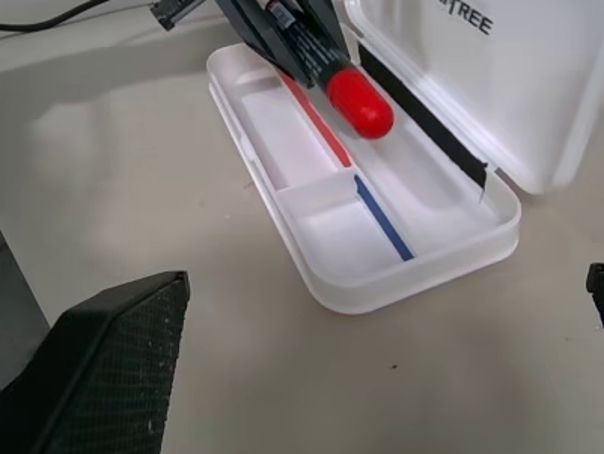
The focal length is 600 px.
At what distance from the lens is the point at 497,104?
9.64 inches

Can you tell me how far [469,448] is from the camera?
172mm

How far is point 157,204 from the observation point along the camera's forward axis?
0.28 metres

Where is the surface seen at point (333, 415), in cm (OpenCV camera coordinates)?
(1.0, 6.0, 18.9)

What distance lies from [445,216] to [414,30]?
99 millimetres

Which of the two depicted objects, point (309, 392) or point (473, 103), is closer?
point (309, 392)

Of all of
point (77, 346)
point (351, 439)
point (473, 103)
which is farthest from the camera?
point (473, 103)

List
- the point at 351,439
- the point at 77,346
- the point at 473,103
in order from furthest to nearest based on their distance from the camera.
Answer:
1. the point at 473,103
2. the point at 351,439
3. the point at 77,346

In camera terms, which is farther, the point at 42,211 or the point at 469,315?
the point at 42,211

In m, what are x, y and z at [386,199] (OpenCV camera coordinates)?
(0.037, -0.012, 0.258)

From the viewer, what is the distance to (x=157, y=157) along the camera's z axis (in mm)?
311

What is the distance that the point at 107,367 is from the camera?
0.233 feet

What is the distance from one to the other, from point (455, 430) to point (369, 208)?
0.11 metres

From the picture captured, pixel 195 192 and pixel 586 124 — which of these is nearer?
pixel 586 124

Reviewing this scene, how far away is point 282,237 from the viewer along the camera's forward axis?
0.834ft

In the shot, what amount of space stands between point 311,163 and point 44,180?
138 mm

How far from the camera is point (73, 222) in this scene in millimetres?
283

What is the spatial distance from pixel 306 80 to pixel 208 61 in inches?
3.44

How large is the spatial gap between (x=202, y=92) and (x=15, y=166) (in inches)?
4.22

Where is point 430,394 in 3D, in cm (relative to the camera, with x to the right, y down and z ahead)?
(4.1, 5.4, 18.9)

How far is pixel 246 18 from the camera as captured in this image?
28.7 centimetres

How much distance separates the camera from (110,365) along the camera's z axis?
72 mm

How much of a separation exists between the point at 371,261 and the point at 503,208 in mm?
60
